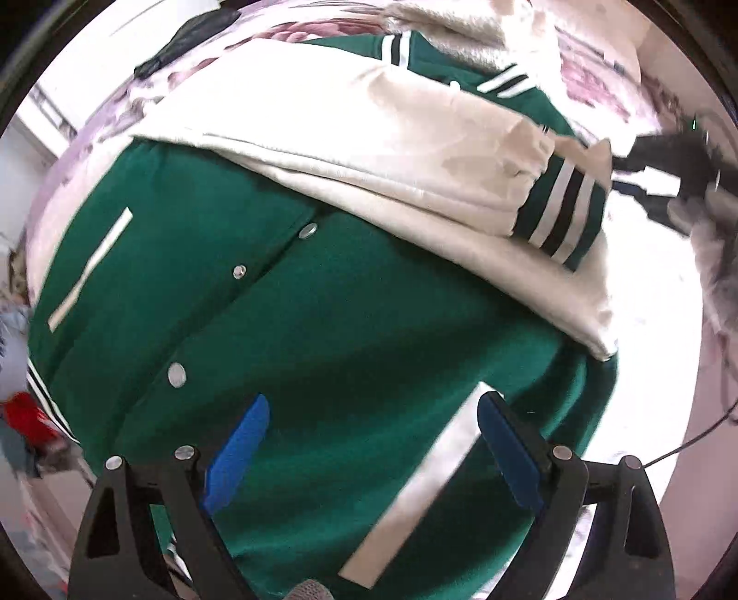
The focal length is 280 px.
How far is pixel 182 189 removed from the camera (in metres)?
0.184

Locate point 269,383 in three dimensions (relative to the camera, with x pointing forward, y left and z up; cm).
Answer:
(14.9, 5.8, -4.0)

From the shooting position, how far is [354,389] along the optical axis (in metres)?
0.154

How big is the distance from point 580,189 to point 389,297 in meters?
0.168

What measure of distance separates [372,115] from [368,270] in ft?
0.439

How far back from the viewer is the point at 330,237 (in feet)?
0.582

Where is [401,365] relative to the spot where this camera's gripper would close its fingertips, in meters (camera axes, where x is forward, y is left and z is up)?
(0.028, -0.017, 0.004)

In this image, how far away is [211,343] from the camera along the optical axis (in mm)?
150

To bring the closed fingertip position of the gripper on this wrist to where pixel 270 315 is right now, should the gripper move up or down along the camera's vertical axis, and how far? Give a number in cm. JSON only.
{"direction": "up", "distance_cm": 3.3}

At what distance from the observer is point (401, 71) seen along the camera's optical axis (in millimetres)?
202

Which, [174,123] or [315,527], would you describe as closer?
[315,527]

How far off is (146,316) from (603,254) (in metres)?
0.362

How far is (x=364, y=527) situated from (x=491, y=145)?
279 millimetres

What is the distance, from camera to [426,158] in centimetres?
17.8

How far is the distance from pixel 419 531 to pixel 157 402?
0.183 meters

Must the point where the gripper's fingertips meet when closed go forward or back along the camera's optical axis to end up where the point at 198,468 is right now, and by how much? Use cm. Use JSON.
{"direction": "back", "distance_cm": 7.2}

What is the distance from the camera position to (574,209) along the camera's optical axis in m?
0.154

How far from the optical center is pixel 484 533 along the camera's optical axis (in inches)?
5.11

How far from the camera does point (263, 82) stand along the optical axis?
0.198m

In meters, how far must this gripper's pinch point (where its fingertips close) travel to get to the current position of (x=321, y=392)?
0.037

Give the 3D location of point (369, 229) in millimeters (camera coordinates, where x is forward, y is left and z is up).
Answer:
(180, 1, 55)

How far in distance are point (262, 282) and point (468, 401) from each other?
14.6 centimetres

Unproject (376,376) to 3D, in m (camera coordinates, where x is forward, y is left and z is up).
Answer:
(0.156, -0.002, -0.037)

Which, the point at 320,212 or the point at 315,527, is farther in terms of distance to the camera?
the point at 320,212
